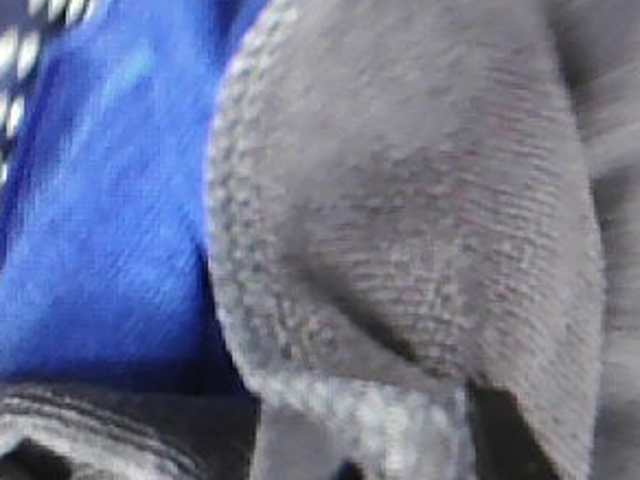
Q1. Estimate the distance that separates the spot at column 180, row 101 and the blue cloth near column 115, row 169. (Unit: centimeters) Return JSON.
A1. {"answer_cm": 1.5}

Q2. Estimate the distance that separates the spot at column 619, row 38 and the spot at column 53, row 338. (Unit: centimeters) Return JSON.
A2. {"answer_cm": 10.4}

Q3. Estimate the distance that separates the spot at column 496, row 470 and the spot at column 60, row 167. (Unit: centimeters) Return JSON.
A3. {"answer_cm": 10.6}

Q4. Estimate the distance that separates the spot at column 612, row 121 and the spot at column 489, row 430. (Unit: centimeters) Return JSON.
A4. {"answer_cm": 8.9}

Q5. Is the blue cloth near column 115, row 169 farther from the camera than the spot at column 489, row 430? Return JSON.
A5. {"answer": true}

